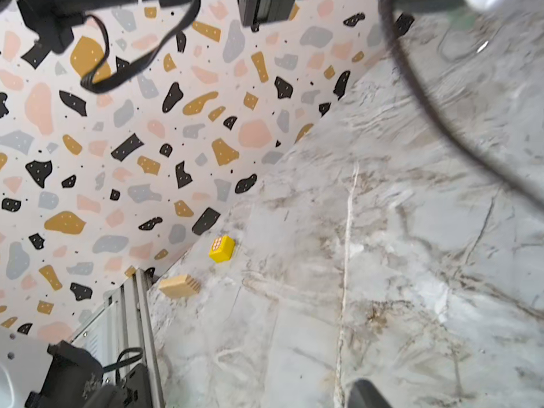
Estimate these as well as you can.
Along the camera's viewing axis, the spot at pixel 322,122 is 64 centimetres out.
From the viewpoint of this photo, the spot at pixel 246,325 is 46 centimetres away.
The range from the camera to the spot at pixel 214,279 is 55 centimetres.
The real-world distance between the spot at pixel 82,366 and the spot at pixel 214,279 is approximately 21 centimetres.
Looking at the spot at pixel 141,198 and the spot at pixel 82,366, what sits nearer the lens is the spot at pixel 82,366.
The image puts the spot at pixel 30,311 at a depth of 66 centimetres.
In this image, the depth of the spot at pixel 461,397 is roughly 30 centimetres.
